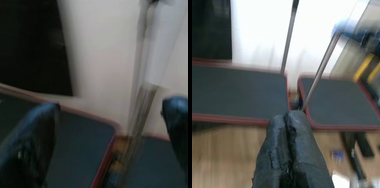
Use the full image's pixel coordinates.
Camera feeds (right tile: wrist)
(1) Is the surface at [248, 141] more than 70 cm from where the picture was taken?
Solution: yes
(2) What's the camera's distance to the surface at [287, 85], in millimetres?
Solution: About 663 mm from the camera.
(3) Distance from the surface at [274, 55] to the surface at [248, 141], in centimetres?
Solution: About 51.1 cm, straight-line.
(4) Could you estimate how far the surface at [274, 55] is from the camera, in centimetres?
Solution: The depth is 89.0 cm.
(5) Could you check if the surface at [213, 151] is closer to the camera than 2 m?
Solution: yes
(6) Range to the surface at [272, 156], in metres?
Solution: About 0.064 m from the camera.
